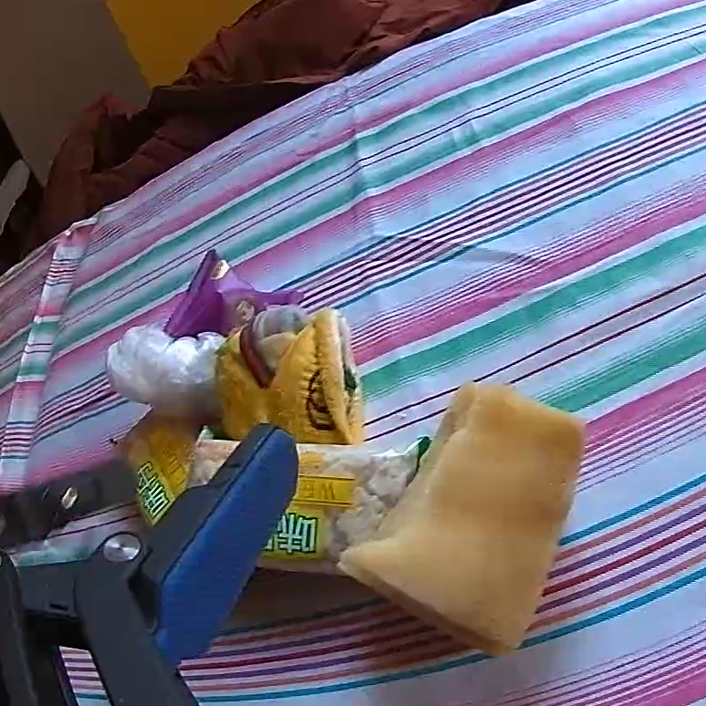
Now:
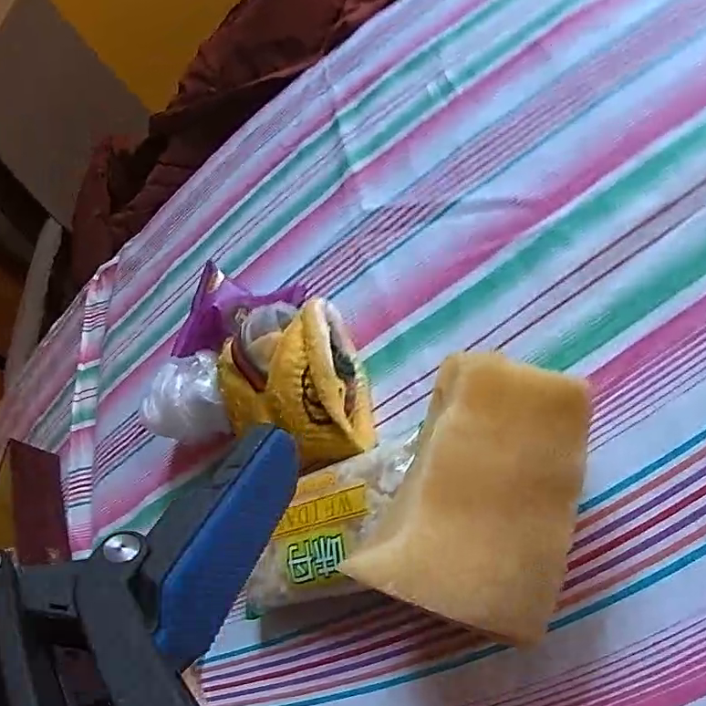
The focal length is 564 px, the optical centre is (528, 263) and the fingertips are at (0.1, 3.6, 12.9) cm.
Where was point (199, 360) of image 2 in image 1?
[200, 343]
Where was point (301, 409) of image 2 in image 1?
[303, 411]
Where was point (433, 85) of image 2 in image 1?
[458, 132]
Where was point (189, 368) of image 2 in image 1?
[183, 347]
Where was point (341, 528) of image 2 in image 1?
[317, 513]
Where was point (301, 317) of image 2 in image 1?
[314, 324]
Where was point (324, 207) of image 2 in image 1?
[333, 223]
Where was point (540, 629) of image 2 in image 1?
[515, 644]
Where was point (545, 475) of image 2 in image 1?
[539, 503]
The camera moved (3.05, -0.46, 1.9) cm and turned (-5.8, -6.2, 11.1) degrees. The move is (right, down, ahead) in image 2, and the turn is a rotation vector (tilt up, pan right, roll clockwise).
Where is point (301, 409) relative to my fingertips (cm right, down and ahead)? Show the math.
Same point in image 1: (303, 411)
Lens distortion: significant, but it mostly cancels in the depth
With the camera's turn undone = (303, 411) rotated by (5.8, 6.2, -11.1) degrees = (400, 380)
Shift in x = 400 − 301 = 99 px
Pixels from centre = 400 − 528 = -128 px
Depth = (focal length × move right − pixels from centre × move ahead) / shift = (564 × 3.05 − (-128) × 1.9) / 99 = (1720.2 − (-243.2)) / 99 = 1963.4 / 99 = 19.8 cm
Right of the camera ≈ -8.7 cm
Down from the camera ≈ 5.6 cm
Offset = (right, down, depth) − fingertips = (-8.7, 5.6, 19.8) − (0.1, 3.6, 12.9) = (-8.8, 2.0, 6.9) cm
If I closed now, would that point be between the fingertips? no
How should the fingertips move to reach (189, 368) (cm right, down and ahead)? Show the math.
Same point in image 1: (183, 347)
Lens distortion: significant, but it mostly cancels in the depth
With the camera's turn undone = (183, 347) rotated by (5.8, 6.2, -11.1) degrees = (281, 341)
Shift in x = 281 − 189 = 92 px
Pixels from centre = 281 − 528 = -247 px
Depth = (focal length × move right − pixels from centre × move ahead) / shift = (564 × 3.05 − (-247) × 1.9) / 92 = (1720.2 − (-469.3)) / 92 = 2189.5 / 92 = 23.8 cm
Right of the camera ≈ -16.7 cm
Down from the camera ≈ 5.2 cm
Offset = (right, down, depth) − fingertips = (-16.7, 5.2, 23.8) − (0.1, 3.6, 12.9) = (-16.8, 1.6, 10.9) cm
If I closed now, would that point be between the fingertips? no
